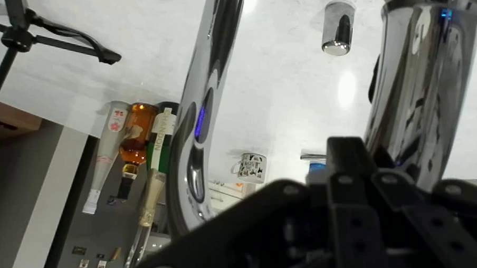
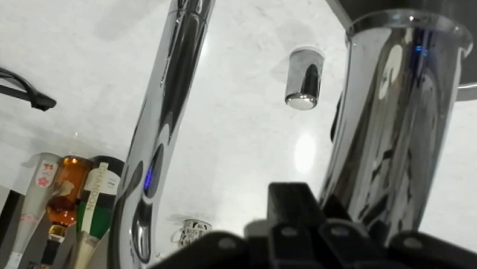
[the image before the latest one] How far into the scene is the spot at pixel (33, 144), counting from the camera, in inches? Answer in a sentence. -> The estimated depth of the spot at pixel (33, 144) from the camera is 107.6 inches.
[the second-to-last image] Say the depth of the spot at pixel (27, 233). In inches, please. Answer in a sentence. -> From the lens, the spot at pixel (27, 233) is about 93.2 inches away.
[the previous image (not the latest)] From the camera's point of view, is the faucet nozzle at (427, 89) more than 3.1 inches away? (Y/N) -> Y
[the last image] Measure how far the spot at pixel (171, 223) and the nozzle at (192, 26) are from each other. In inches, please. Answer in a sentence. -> The straight-line distance between the spot at pixel (171, 223) and the nozzle at (192, 26) is 43.9 inches.
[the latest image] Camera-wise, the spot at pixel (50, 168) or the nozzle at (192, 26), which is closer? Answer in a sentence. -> Of the spot at pixel (50, 168) and the nozzle at (192, 26), nearest the camera position is the nozzle at (192, 26).
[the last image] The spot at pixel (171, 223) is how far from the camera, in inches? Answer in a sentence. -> The spot at pixel (171, 223) lies at roughly 55.8 inches from the camera.
